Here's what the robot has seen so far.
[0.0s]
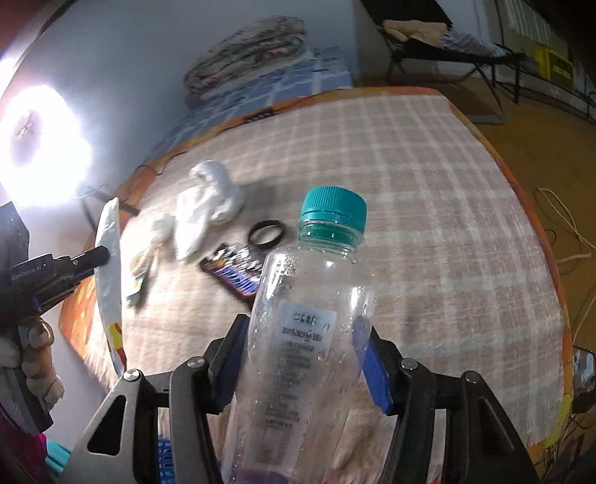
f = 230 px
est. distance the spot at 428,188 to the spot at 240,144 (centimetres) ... 33.3
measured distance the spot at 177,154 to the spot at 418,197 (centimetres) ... 61.6
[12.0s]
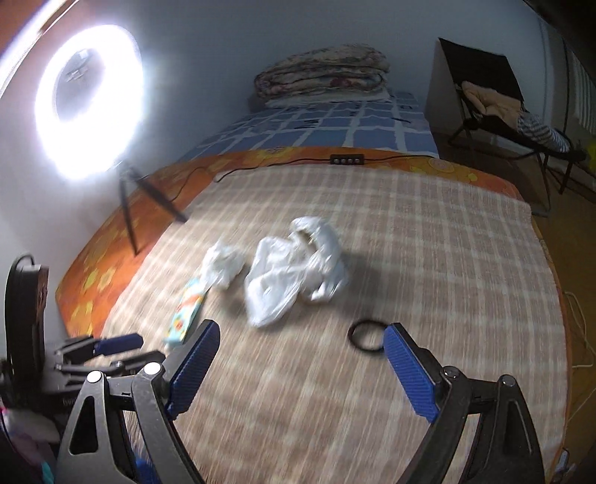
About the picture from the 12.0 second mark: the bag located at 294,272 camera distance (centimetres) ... 22.5
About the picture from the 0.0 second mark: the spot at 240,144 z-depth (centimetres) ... 37.9
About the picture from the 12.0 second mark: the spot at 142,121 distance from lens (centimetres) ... 63.8
